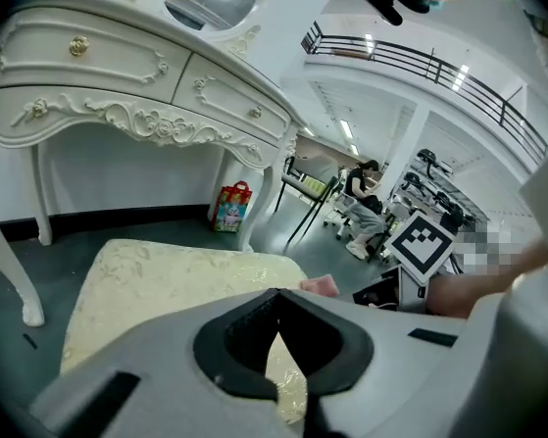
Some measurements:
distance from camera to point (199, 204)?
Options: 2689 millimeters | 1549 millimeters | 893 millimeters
893 millimeters
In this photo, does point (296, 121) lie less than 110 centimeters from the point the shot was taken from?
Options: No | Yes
Yes
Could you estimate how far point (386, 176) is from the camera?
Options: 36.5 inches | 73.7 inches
73.7 inches
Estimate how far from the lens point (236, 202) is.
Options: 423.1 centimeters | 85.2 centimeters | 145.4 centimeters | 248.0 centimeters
85.2 centimeters
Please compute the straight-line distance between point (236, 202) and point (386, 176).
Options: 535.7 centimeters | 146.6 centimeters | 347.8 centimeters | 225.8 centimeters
225.8 centimeters
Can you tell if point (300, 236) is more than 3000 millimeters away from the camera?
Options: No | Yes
No
